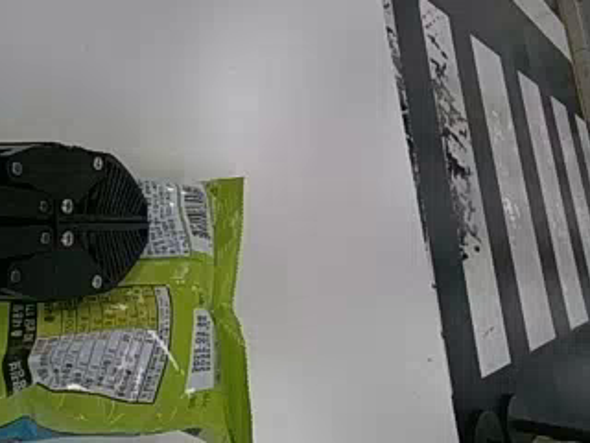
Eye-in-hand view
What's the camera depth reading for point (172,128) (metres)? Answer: 0.28 m
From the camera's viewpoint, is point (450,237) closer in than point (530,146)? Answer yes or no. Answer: Yes
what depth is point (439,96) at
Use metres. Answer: 2.42 m
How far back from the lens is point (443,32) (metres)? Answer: 2.65 m
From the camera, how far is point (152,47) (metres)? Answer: 0.28 m
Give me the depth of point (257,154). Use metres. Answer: 0.33 m
